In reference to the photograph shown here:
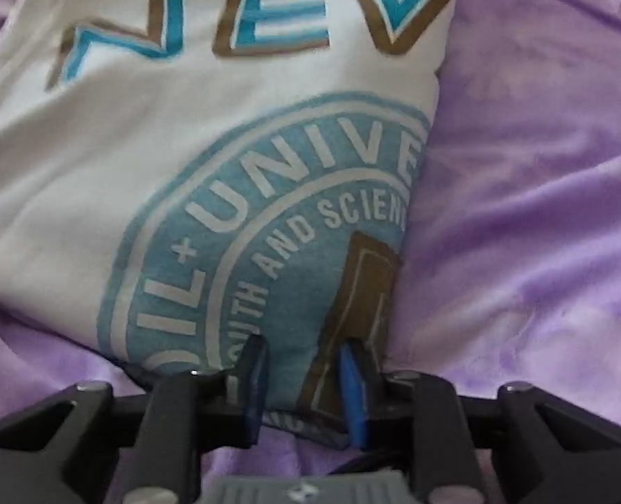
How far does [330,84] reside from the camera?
191 mm

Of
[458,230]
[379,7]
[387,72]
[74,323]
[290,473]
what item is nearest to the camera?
[290,473]

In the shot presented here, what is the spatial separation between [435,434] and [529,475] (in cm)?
1.6

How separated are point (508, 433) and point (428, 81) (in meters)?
0.163

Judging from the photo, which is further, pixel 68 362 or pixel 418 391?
pixel 68 362

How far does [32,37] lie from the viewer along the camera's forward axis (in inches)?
9.55

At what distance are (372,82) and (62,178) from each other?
4.92 inches

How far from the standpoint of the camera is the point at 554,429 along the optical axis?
0.256 feet

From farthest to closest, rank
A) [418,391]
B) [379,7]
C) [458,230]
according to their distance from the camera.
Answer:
[379,7], [458,230], [418,391]

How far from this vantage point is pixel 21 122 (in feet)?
0.646

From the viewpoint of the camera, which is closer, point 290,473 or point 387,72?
point 290,473

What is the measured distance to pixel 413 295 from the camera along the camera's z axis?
0.540ft

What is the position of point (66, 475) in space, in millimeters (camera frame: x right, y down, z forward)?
(-33, 31, 61)

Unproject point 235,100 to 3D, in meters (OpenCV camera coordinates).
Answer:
(-0.029, -0.058, 0.192)

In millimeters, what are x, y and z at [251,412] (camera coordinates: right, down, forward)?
(-11, 31, 96)

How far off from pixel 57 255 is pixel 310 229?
8.7 cm

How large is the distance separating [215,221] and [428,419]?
0.332 feet

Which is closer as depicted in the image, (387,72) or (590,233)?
(590,233)

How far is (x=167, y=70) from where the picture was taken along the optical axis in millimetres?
207

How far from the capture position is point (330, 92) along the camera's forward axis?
0.188m

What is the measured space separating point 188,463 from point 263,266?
0.089m

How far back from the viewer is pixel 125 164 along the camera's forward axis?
0.182 m

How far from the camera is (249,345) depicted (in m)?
0.137
